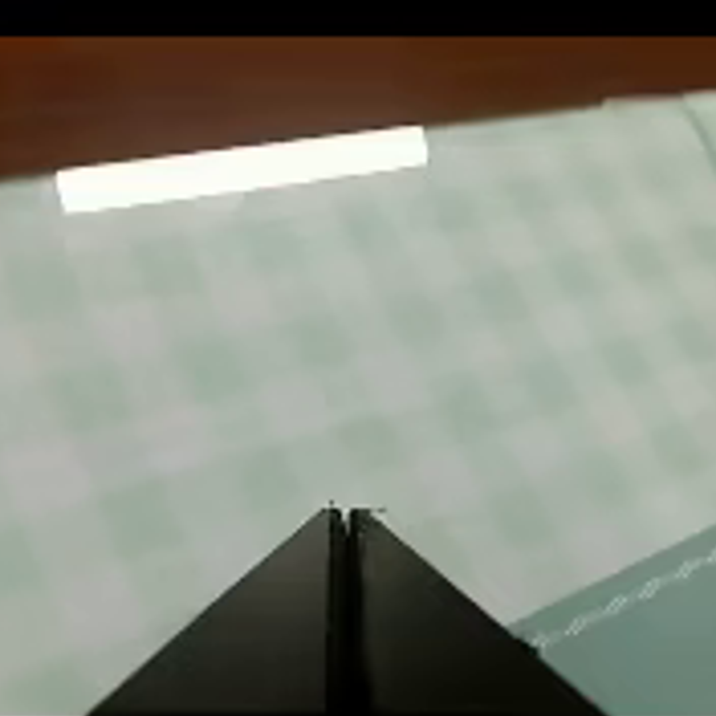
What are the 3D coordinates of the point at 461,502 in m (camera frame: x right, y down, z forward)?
(0.066, 0.092, 0.619)

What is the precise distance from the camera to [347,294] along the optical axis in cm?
66.1

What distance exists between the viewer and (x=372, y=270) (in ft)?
2.226

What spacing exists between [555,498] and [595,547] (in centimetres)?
4.1

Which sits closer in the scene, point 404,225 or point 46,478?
point 46,478

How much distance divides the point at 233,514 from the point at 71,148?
25.4cm

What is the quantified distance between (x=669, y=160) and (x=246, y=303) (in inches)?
17.16

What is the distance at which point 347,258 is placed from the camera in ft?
2.215

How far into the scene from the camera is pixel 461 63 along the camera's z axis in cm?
80.5

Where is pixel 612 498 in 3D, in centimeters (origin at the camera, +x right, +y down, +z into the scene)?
(17.4, 9.6, 66.5)

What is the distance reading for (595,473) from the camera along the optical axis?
670 millimetres

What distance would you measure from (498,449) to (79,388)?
0.272 meters

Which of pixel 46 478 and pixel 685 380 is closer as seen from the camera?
pixel 46 478

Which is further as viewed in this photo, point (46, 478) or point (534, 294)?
point (534, 294)

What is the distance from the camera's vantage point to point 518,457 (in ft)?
2.140

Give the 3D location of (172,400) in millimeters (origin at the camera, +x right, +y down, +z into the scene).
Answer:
(-109, 25, 574)

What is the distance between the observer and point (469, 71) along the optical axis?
0.804m

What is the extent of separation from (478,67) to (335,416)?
0.359 meters

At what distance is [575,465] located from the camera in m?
0.667

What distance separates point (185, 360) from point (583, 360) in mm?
297

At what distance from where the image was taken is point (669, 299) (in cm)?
78.0
